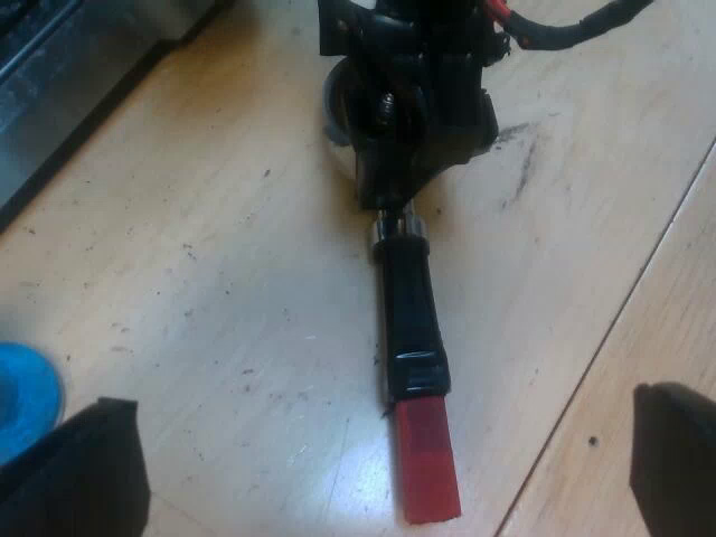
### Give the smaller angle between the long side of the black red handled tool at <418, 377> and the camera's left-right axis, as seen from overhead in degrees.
~86 deg.

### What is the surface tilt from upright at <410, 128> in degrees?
~7 deg.

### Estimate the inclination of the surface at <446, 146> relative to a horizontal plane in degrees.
~90 deg.

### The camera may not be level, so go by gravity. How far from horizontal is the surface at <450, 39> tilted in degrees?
~34 deg.

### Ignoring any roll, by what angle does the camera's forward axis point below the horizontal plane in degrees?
~69 deg.

